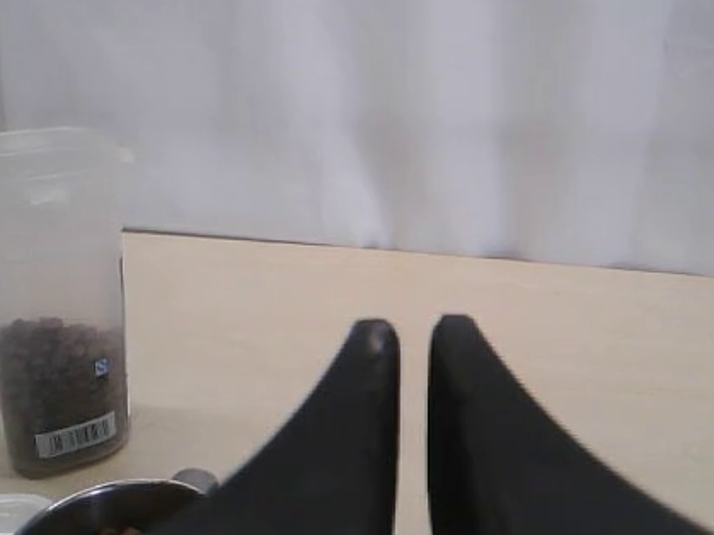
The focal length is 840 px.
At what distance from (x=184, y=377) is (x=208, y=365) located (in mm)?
18

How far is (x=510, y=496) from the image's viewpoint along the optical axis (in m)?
0.072

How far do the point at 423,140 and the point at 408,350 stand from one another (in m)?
0.175

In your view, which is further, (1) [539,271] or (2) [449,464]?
(1) [539,271]

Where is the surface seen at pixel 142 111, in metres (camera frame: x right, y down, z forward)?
(-0.171, -0.125, 0.669)

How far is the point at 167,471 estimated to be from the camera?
18.15 inches

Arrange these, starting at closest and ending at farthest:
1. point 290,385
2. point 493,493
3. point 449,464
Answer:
point 493,493, point 449,464, point 290,385

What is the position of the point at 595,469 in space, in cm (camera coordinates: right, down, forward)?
(2.2, 1.8, 7.9)

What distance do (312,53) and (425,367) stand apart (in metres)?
0.251

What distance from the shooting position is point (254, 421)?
49.9 centimetres

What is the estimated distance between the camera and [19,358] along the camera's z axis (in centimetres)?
42.0

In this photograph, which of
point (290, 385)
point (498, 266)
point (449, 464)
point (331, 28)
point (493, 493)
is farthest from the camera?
point (498, 266)

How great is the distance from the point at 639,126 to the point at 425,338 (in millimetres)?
229

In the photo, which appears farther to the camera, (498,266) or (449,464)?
(498,266)

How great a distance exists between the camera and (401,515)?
434mm

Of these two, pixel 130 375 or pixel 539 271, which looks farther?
pixel 539 271

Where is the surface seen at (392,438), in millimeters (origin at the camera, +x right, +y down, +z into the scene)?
(4, 18, 89)

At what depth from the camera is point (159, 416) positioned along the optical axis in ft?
1.648

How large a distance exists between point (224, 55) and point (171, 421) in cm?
28.6

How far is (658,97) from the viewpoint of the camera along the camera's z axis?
608mm

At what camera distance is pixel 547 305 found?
627mm

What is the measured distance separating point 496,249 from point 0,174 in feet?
1.357

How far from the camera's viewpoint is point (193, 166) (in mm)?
687
